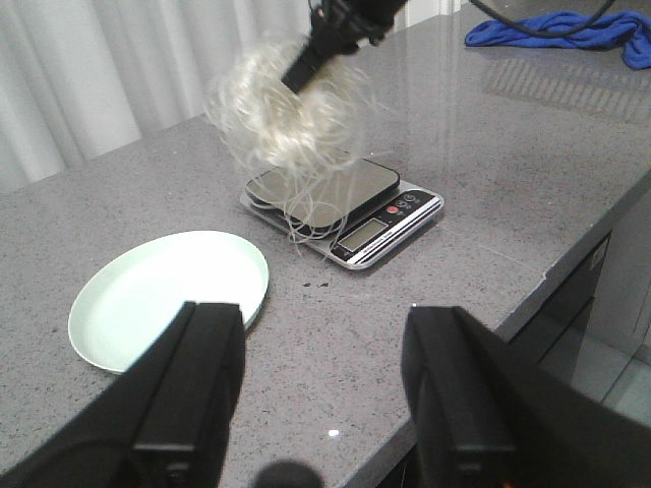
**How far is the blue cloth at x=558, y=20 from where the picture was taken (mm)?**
959

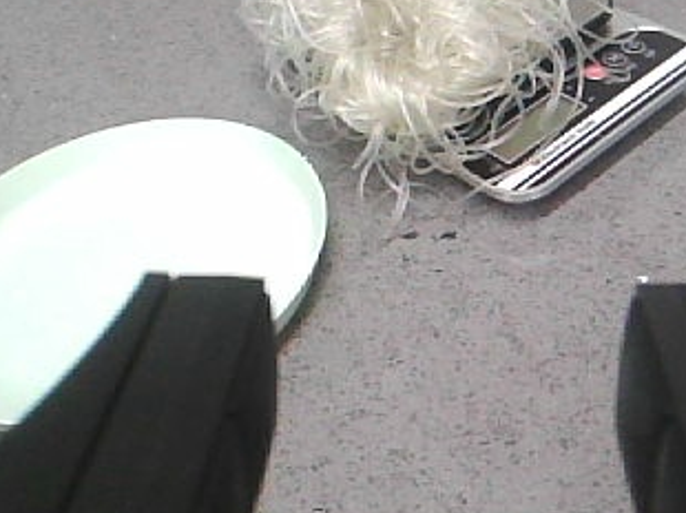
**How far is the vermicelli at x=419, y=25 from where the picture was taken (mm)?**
473

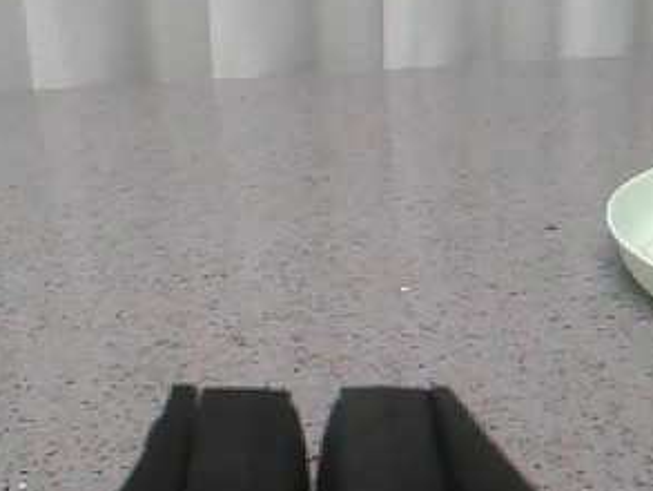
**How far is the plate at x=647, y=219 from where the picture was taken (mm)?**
444

